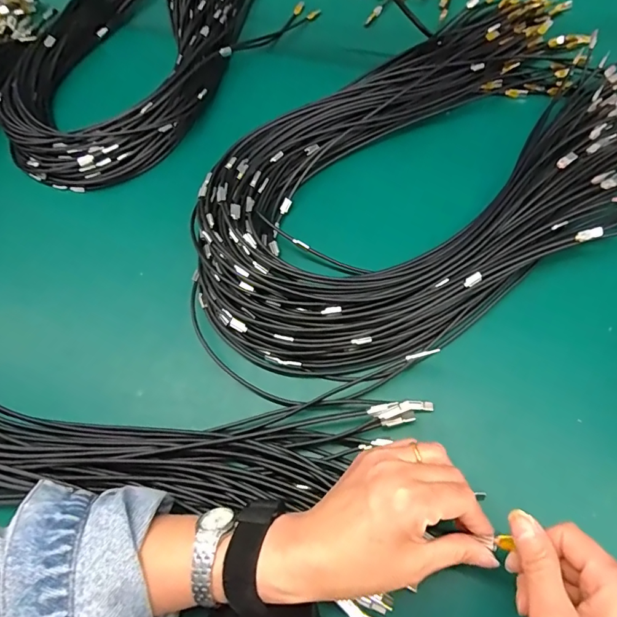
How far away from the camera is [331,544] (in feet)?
0.813

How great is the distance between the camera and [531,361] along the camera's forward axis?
0.368 metres

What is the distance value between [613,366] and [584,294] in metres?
0.070

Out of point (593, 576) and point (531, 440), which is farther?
point (531, 440)

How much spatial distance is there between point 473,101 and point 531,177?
0.458 ft

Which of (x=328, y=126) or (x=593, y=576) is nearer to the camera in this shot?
(x=593, y=576)

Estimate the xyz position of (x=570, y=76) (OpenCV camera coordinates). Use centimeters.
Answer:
(30.2, -26.8, 47.2)

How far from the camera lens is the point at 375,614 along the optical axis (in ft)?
1.014

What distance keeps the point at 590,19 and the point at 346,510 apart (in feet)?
2.174

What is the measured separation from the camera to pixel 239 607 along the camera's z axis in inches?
10.38

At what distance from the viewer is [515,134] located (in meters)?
0.481

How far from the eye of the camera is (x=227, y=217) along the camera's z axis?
41.4cm

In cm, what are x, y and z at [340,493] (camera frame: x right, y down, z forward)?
(2.1, 11.4, 27.4)

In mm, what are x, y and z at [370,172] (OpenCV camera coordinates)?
(71, -155, 488)

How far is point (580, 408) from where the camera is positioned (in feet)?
1.132

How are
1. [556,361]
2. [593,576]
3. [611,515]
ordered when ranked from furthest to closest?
[556,361] → [611,515] → [593,576]

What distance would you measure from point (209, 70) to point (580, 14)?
1.594 feet

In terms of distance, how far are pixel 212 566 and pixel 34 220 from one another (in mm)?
439

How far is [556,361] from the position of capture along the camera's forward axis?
36.4 centimetres

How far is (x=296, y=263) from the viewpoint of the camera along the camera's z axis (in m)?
0.453

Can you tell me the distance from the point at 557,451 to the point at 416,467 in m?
0.160

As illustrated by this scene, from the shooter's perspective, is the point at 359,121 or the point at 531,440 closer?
the point at 531,440

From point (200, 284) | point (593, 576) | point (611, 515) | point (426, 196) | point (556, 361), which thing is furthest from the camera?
point (426, 196)
